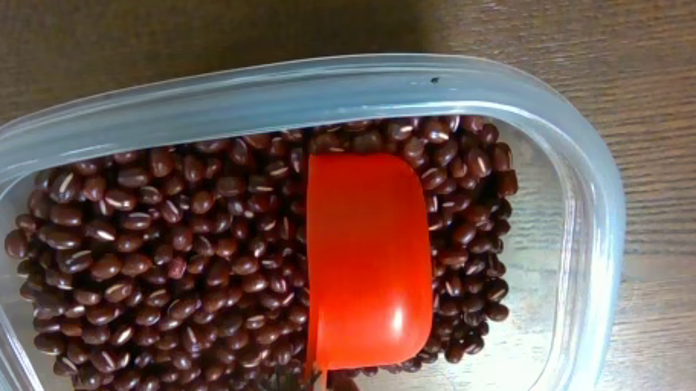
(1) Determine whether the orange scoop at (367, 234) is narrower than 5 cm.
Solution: Yes.
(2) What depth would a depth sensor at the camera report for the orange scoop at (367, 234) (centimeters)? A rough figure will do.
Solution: About 11 cm.
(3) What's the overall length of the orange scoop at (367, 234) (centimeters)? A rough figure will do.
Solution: About 5 cm.
